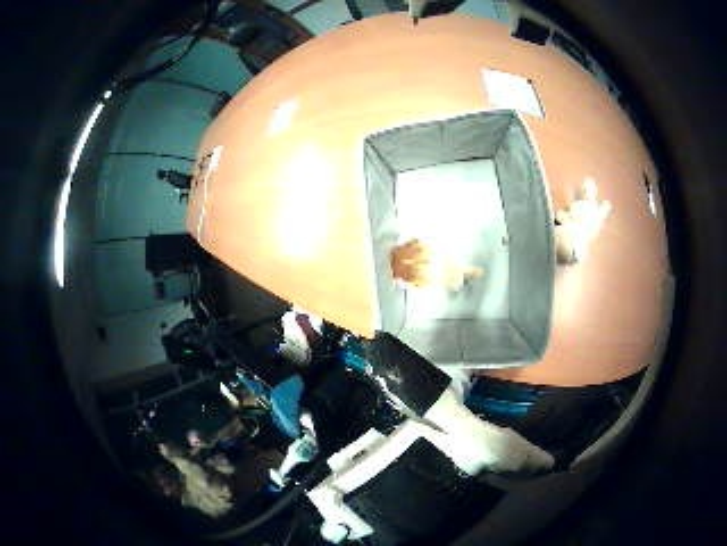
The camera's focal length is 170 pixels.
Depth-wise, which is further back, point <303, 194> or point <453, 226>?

Out of point <303, 194> and point <453, 226>, the one further from the camera is point <303, 194>.

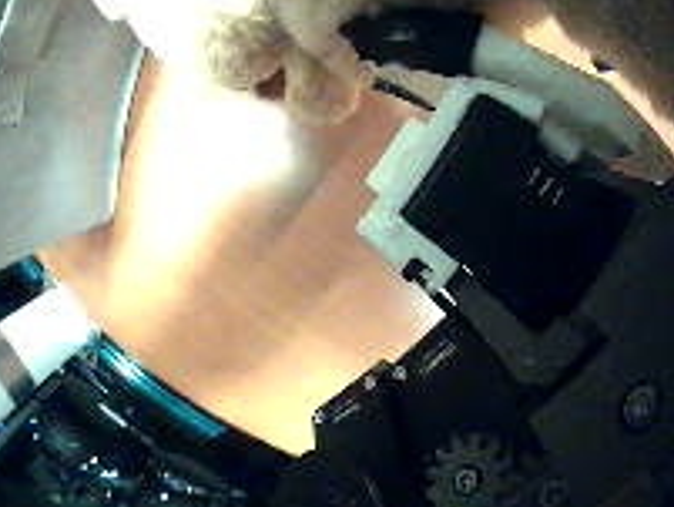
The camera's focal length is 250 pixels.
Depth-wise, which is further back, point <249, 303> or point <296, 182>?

Out of point <249, 303> and point <296, 182>, the one further from the camera is point <249, 303>.

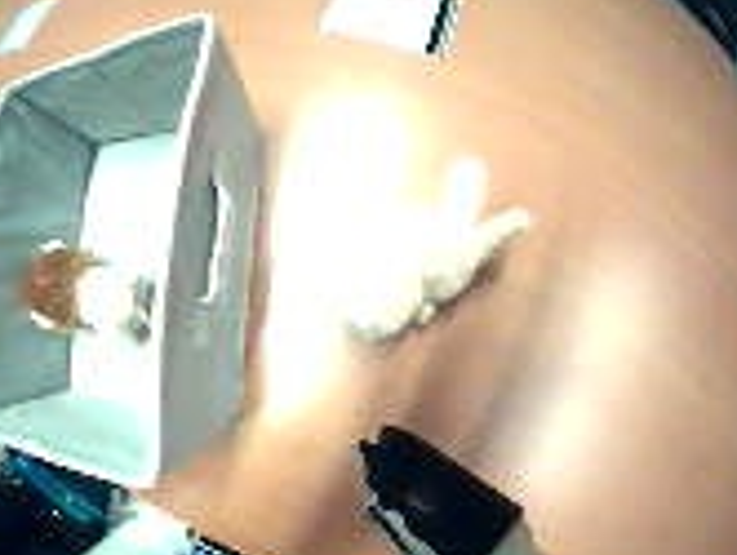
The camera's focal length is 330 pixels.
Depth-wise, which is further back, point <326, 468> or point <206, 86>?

Out of point <326, 468> and point <206, 86>, the one further from the camera is point <326, 468>.

